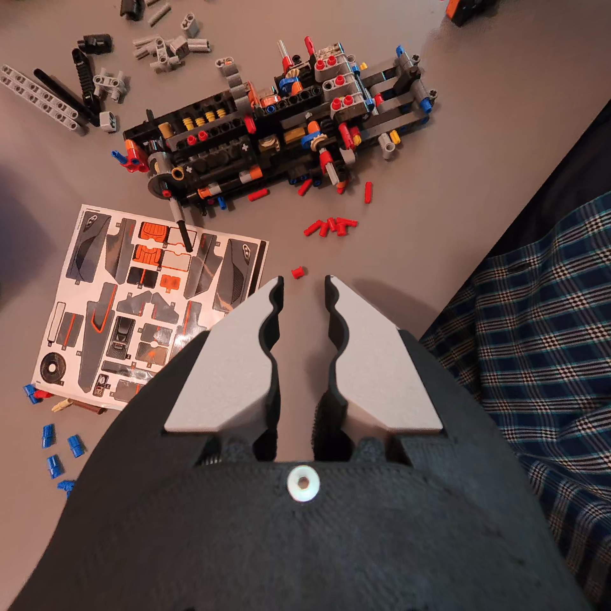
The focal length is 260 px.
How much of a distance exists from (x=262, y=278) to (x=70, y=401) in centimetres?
17.3

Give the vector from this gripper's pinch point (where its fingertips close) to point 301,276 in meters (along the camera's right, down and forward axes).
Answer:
(-0.003, -0.006, 0.042)

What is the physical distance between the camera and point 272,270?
0.641 feet

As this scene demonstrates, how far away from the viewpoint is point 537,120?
0.622ft

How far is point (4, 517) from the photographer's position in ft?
0.636

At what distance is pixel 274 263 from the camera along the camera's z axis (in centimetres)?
19.6

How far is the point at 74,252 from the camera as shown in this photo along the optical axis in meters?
0.208

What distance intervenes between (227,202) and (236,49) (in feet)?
0.433

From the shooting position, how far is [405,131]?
0.196 metres

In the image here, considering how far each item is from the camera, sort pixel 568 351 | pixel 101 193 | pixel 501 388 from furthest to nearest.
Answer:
pixel 101 193
pixel 501 388
pixel 568 351

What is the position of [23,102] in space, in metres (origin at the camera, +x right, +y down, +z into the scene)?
(-0.245, -0.177, 0.223)

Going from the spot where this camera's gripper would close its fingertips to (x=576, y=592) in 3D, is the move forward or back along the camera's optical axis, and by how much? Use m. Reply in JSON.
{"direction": "back", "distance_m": 0.111}

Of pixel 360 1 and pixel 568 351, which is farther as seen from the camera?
pixel 360 1

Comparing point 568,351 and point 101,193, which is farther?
point 101,193

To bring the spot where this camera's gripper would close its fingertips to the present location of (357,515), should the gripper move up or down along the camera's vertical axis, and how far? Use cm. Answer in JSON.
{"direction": "down", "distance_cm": 5.2}

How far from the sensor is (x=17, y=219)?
0.703ft

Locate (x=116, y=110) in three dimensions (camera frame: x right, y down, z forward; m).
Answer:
(-0.159, -0.165, 0.216)

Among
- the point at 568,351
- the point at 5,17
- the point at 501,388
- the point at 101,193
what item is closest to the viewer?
the point at 568,351

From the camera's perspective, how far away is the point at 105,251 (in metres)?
0.206

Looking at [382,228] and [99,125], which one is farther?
[99,125]

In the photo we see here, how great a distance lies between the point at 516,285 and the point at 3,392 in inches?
15.80

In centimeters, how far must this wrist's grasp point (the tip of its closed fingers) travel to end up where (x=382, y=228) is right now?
8.2

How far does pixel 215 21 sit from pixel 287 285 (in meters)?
0.234

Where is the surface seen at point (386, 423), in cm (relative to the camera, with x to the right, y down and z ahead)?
(2.0, 2.9, 6.4)

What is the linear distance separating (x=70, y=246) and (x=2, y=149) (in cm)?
11.2

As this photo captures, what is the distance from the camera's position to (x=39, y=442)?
0.197 metres

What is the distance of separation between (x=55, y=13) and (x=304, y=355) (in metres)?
0.373
